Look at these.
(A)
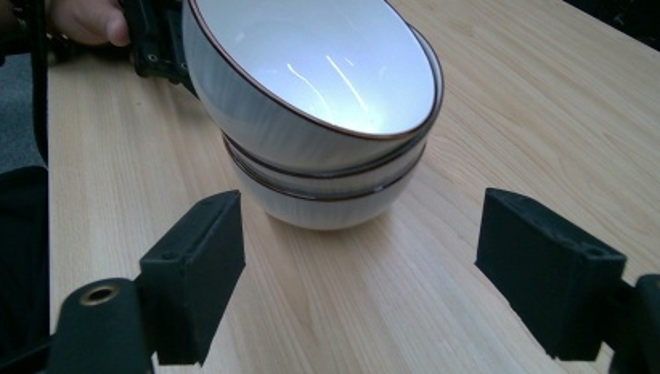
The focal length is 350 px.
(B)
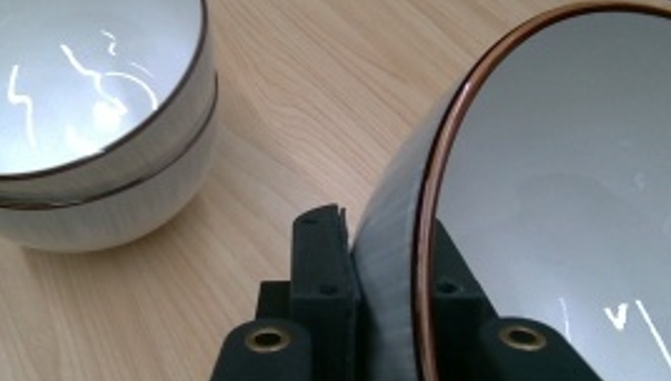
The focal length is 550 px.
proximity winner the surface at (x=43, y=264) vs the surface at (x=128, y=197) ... surface at (x=128, y=197)
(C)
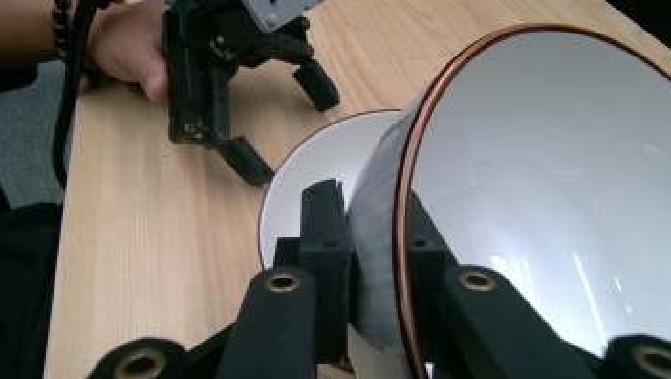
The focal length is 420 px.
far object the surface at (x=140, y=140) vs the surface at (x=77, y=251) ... surface at (x=140, y=140)
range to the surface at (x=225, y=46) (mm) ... 258
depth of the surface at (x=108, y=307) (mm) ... 230
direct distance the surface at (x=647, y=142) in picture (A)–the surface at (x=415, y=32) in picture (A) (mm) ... 251
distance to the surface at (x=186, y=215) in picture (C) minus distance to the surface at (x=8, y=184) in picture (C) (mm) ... -739
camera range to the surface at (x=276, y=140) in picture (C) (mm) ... 324
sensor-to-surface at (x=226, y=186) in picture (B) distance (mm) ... 268
